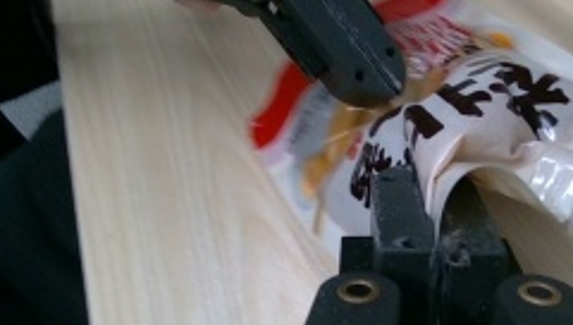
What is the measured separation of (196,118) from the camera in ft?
0.776

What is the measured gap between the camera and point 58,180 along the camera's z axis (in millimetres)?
316

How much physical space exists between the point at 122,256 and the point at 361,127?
113 millimetres

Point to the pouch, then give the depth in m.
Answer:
(459, 120), 0.089 m

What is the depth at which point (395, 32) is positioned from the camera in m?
0.168

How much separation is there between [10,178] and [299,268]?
231mm

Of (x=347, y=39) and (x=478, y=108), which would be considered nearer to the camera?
(x=478, y=108)

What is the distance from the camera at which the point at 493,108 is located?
0.089m

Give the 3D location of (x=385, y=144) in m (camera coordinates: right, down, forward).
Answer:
(0.021, -0.004, 0.108)

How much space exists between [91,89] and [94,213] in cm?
8.5

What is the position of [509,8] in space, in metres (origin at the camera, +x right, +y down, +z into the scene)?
(0.085, -0.059, 0.187)

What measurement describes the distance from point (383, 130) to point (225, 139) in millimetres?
118

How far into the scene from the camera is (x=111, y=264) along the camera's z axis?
8.32 inches

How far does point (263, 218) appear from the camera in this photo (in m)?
0.188

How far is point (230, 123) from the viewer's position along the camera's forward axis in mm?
225

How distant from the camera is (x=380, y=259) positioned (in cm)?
7.4

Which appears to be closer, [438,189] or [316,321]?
[316,321]

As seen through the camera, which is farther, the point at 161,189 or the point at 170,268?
the point at 161,189
